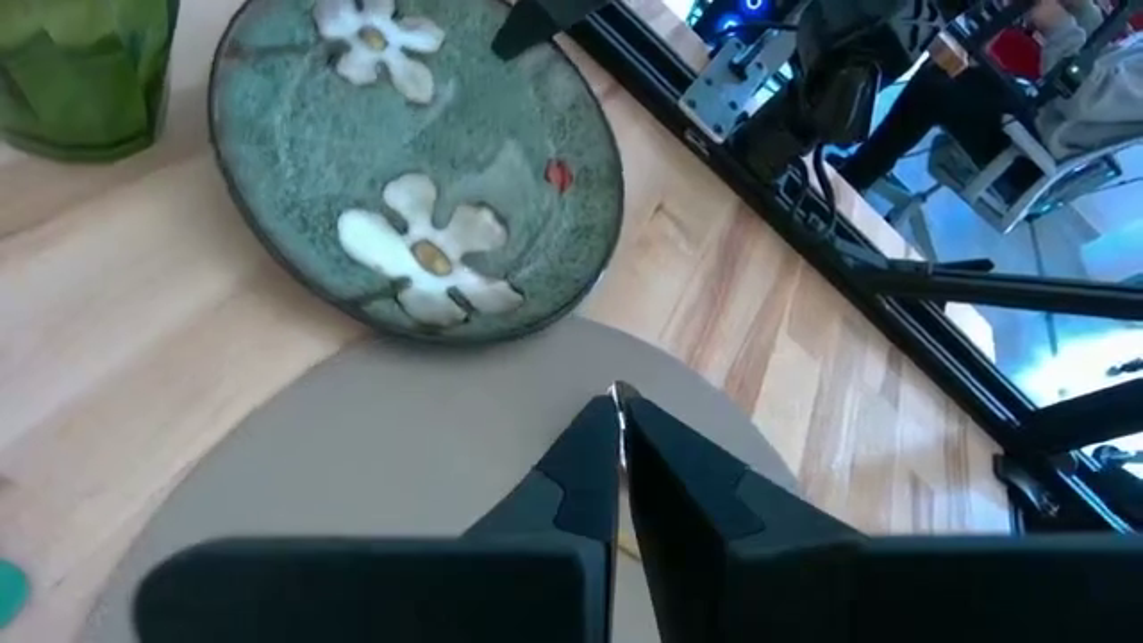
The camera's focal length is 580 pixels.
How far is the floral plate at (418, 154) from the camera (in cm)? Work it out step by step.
Physical size ~ 20.3 cm
Edge pixels: (224, 171), (620, 171)
Size in the image = 620 - 224 = 396 px
Depth = focal length * physical size / size in the image = 580 * 20.3 / 396 = 29.7 cm
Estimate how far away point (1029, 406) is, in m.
0.527
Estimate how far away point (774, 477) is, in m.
0.368
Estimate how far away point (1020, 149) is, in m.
1.704
